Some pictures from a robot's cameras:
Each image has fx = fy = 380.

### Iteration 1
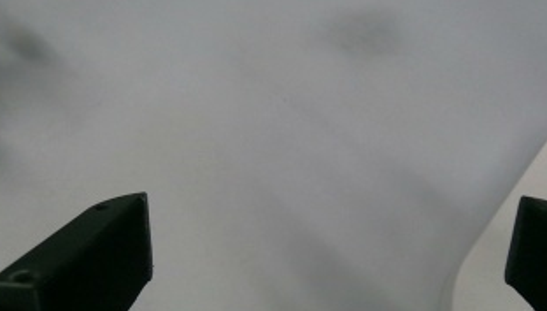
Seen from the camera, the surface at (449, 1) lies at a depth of 295mm.
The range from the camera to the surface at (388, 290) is 192mm.
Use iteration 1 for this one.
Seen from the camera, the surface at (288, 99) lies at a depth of 272mm.

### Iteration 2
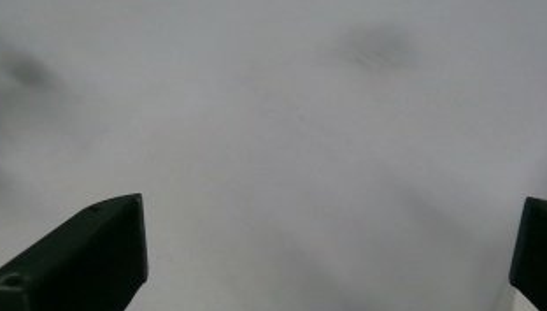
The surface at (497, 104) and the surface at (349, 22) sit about 131mm from each other.
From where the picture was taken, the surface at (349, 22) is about 310mm away.
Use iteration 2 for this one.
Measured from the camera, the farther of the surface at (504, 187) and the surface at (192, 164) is the surface at (192, 164).
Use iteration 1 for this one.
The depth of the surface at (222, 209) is 235mm.
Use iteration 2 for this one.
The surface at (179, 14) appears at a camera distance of 357mm.
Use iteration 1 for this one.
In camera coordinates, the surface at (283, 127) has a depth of 260mm.
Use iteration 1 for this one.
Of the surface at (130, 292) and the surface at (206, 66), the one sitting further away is the surface at (206, 66).
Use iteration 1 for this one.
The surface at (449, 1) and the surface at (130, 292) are 309mm apart.
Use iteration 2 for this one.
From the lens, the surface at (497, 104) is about 239mm away.
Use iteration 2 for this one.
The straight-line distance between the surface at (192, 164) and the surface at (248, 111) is 55mm.
